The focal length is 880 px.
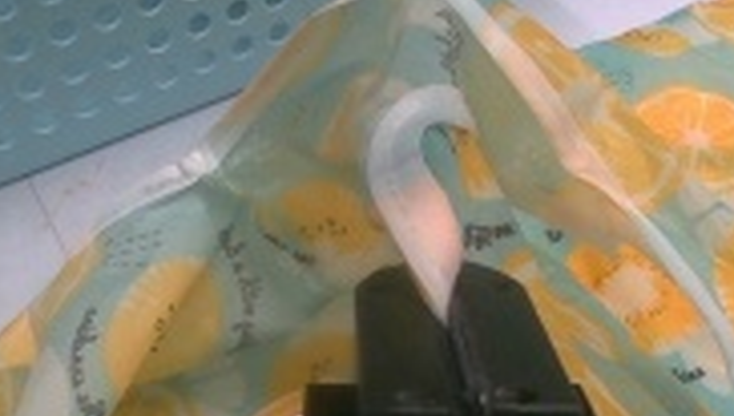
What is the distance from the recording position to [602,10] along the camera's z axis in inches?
14.55

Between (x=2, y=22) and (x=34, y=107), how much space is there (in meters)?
0.034

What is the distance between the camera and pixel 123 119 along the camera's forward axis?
31.0 centimetres

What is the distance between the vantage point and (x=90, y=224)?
29.5 centimetres

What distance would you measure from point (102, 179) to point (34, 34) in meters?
0.059

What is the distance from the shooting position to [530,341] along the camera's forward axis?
0.299ft

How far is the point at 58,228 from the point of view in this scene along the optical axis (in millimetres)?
293

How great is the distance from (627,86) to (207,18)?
15.3cm

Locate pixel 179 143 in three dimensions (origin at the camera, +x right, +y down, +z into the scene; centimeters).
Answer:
(-6.8, -2.3, 32.0)

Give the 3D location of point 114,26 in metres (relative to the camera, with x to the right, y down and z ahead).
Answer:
(-0.080, -0.057, 0.282)

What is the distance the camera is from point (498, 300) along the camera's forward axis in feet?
0.342

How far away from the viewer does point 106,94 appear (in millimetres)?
299

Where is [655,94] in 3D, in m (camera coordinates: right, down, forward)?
(0.106, -0.041, 0.328)

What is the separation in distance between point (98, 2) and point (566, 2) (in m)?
0.194

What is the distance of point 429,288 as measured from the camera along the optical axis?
0.112 meters

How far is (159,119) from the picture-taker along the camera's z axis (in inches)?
12.57
